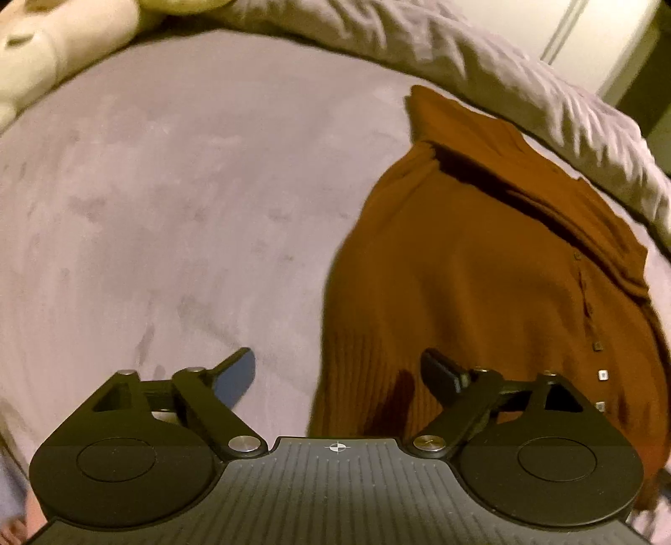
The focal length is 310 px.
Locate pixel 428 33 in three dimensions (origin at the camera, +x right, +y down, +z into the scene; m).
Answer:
(0.156, -0.416, 0.398)

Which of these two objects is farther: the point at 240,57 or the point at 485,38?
the point at 485,38

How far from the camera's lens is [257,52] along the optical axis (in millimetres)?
368

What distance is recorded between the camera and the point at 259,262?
18.2 cm

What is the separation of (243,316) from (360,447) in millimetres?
116

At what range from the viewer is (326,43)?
43.2 centimetres

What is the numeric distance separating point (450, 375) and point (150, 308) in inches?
5.94

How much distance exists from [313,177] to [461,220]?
0.12 meters

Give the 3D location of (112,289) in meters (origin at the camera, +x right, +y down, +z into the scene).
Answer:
(-0.130, 0.007, 0.147)

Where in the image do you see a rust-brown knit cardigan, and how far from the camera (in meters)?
[482,273], 0.205 meters

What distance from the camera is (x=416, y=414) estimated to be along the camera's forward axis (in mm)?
144

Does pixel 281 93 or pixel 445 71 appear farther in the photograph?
pixel 445 71

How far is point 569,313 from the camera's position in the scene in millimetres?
208

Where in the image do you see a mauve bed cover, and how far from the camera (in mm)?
[189, 210], 188 mm

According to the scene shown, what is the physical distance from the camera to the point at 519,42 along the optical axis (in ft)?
4.33

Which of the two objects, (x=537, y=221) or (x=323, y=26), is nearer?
(x=537, y=221)

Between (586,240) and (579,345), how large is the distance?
14.9 centimetres

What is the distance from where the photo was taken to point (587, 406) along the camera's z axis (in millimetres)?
63

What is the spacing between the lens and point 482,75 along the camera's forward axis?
16.34 inches

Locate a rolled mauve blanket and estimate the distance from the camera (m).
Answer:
(482, 59), 0.397 m
